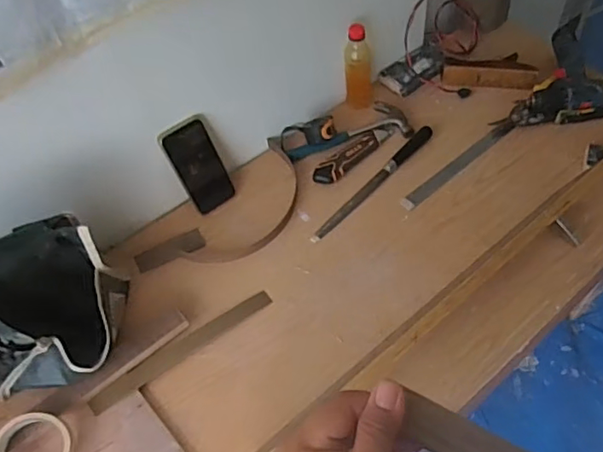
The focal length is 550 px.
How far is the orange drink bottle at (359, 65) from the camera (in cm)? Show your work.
Edges: (356, 22), (359, 108)
Real size ≈ 16.8 cm
Size in the image = √((359 − 356)² + (108 − 22)²) = 86 px
Distance from the camera = focal length × real size ÷ size in the image = 550 × 16.8 ÷ 86 = 107.4 cm
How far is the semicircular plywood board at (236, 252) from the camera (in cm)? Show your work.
Edges: (281, 144), (187, 260)
Real size ≈ 26.9 cm
Size in the image = √((281 − 187)² + (260 − 144)²) = 149 px
Distance from the camera = focal length × real size ÷ size in the image = 550 × 26.9 ÷ 149 = 99.3 cm
